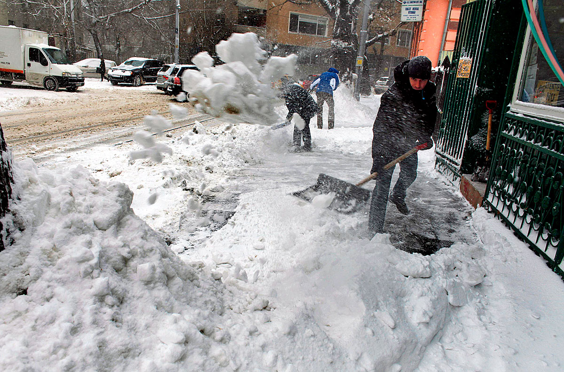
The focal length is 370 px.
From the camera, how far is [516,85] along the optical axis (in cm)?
386

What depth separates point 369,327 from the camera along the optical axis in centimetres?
215

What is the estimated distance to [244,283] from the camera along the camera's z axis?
2.59 meters

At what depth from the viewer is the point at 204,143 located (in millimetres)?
6621

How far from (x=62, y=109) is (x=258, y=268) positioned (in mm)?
11600

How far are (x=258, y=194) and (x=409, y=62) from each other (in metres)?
2.33

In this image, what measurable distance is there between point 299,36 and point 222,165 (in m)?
28.2

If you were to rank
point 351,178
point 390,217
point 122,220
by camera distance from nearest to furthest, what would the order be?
point 122,220, point 390,217, point 351,178

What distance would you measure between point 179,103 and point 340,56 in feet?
28.1

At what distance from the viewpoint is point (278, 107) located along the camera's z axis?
3688 mm

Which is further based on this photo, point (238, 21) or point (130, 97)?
point (238, 21)

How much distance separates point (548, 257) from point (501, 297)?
2.02ft

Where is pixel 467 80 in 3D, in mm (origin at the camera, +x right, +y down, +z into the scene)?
(2669, -1512, 5289)

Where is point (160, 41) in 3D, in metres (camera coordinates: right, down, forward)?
(-11.94, -14.24, 36.34)

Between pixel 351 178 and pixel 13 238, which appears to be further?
pixel 351 178

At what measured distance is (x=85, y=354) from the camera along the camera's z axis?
56.1 inches

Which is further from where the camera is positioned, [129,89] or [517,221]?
[129,89]

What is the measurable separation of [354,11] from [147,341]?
1894 centimetres

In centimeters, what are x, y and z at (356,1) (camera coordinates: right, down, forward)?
(346, -853, 1702)

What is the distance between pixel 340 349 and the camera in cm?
202

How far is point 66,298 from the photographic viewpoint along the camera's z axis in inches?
61.4

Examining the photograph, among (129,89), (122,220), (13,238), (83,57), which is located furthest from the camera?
(83,57)

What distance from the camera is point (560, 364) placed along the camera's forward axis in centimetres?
201
